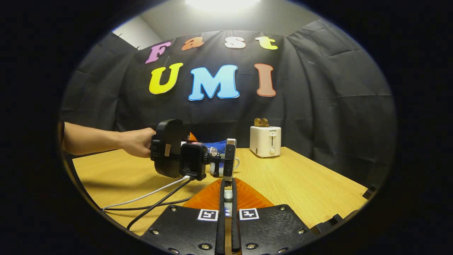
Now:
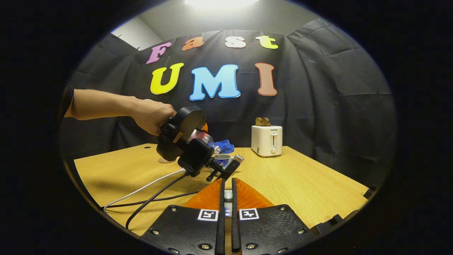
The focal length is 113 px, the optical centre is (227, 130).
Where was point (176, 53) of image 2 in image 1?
[175, 53]
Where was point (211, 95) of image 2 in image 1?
[210, 96]
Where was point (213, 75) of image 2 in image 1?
[213, 76]
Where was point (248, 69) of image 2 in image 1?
[247, 70]
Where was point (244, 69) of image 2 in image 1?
[243, 70]
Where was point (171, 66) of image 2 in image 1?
[170, 66]
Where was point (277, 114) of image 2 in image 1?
[276, 115]
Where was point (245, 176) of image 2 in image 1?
[245, 177]
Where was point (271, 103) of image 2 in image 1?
[270, 104]
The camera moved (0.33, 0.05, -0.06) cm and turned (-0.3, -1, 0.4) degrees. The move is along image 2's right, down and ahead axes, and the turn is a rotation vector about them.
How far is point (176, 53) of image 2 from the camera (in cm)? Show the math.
Match in image 1: (175, 53)
Lens distortion: too large to triangulate
Depth ≈ 73.4 cm
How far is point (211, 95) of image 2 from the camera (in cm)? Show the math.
Match in image 1: (210, 96)
Lens distortion: too large to triangulate
Depth ≈ 72.9 cm
